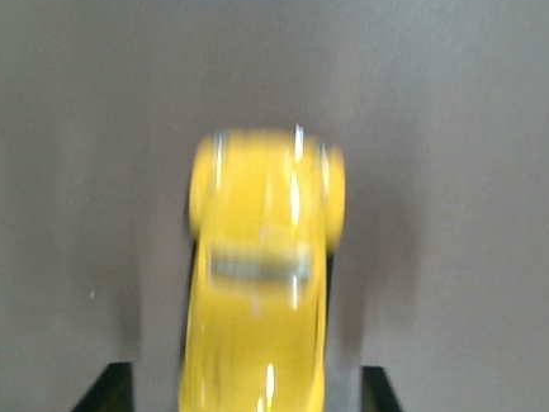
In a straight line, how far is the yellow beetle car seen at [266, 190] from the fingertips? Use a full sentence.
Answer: Measured at the fingertips, my distance to the yellow beetle car seen at [266, 190] is 7.1 centimetres.
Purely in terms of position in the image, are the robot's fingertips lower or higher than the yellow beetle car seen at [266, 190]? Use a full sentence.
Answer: The robot's fingertips are lower in the image.
